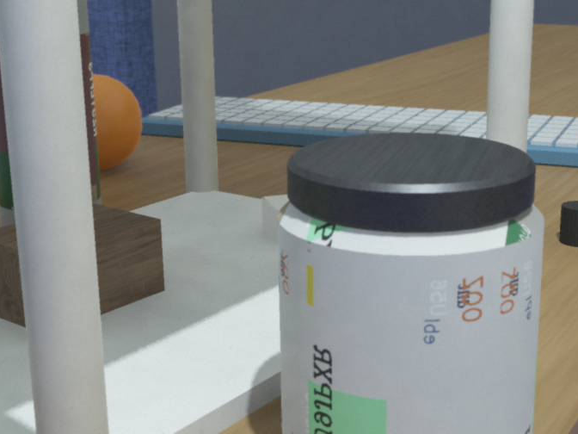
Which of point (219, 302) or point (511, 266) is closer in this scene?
point (511, 266)

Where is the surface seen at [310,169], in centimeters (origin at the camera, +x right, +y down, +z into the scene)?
(0.7, -1.5, 31.4)

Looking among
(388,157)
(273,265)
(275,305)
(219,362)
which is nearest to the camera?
(388,157)

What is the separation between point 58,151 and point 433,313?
0.386 ft

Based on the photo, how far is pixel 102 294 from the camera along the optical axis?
45.4cm

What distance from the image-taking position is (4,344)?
16.74 inches

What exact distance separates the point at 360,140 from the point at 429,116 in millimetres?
536

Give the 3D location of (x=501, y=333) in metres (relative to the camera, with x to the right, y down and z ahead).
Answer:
(0.066, 0.036, 0.308)

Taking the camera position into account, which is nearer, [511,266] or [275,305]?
[511,266]

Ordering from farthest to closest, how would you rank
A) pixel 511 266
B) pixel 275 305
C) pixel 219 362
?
pixel 275 305 → pixel 219 362 → pixel 511 266

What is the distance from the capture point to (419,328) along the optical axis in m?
0.30

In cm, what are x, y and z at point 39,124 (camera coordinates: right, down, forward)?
(-6.7, -2.5, 27.1)

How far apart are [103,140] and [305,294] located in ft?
1.49

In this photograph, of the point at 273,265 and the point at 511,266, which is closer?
the point at 511,266

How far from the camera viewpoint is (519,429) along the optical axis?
32.6cm

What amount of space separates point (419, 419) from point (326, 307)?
0.04m

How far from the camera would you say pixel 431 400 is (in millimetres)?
306

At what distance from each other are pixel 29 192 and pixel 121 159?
0.49m

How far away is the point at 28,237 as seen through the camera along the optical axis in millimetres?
281

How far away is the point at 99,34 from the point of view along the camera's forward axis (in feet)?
6.72

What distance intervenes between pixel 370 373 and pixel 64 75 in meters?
0.13

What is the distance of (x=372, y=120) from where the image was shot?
86.4 cm

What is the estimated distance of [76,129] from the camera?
0.909 ft
